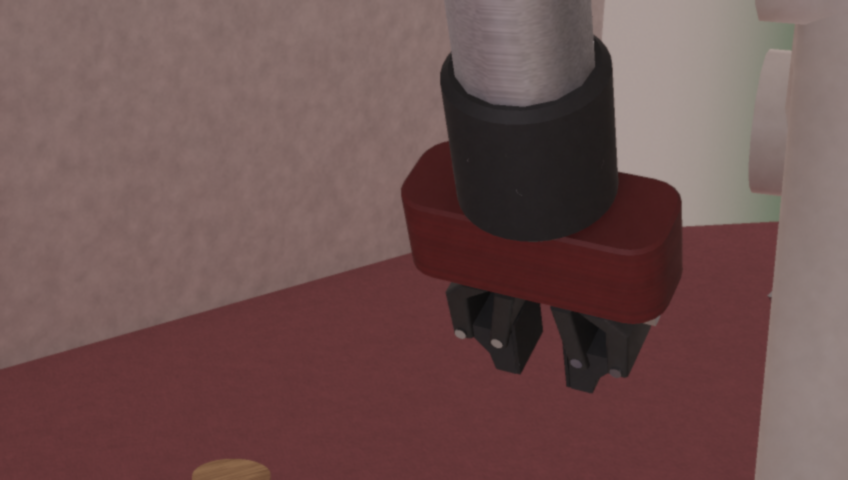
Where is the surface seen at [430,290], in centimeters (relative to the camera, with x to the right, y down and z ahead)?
(2.1, 16.5, 477.1)

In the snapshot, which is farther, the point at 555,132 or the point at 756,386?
the point at 756,386

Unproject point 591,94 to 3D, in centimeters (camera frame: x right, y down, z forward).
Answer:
(5.2, -4.5, 45.1)

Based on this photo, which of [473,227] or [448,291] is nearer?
[473,227]

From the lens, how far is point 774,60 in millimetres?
1041

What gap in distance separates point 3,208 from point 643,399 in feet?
5.832

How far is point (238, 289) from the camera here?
4.568m

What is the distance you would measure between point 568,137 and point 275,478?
2.999 metres

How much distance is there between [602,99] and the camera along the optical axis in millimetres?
456

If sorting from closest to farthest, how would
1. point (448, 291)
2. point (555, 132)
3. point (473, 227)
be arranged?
1. point (555, 132)
2. point (473, 227)
3. point (448, 291)

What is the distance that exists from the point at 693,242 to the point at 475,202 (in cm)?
508.2

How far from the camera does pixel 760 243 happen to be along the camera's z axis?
5491 millimetres

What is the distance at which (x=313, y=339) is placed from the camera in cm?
427.7

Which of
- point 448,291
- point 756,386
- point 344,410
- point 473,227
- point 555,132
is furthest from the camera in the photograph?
point 756,386

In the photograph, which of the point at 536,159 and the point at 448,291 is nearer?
the point at 536,159

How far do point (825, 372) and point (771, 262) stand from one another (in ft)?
15.181

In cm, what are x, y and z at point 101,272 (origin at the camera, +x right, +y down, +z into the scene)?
(-91.5, 9.2, 414.1)

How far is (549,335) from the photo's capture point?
173.11 inches

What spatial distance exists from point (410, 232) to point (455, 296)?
0.113 feet

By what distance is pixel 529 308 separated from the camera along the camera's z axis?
1.806ft

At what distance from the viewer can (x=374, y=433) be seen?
364.0cm

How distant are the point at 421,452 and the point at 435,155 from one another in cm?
306.7

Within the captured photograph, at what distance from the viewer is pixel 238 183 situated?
4.472 metres
